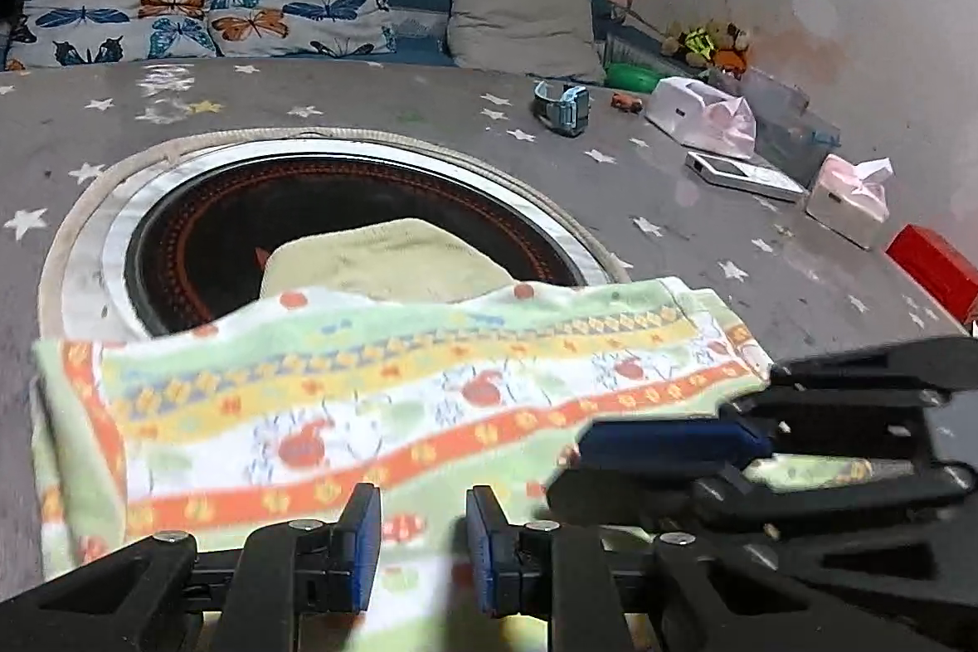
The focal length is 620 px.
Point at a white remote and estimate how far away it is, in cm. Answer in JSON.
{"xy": [743, 175], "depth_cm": 55.4}
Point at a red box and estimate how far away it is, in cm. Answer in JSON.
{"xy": [939, 274], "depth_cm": 114.0}
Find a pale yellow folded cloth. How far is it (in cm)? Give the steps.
Pixel: (387, 264)
Opposite edges: (267, 258), (494, 261)
Apparent size = sqrt((494 - 267)**2 + (261 - 258)**2) = 227 px
True size ~ 11.5 cm
Depth = focal length * true size / apparent size = 620 * 11.5 / 227 = 31.4 cm
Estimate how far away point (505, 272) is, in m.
0.31
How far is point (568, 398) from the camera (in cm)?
22.7
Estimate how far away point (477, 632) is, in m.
0.15
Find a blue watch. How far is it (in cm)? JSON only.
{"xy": [562, 107], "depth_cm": 51.5}
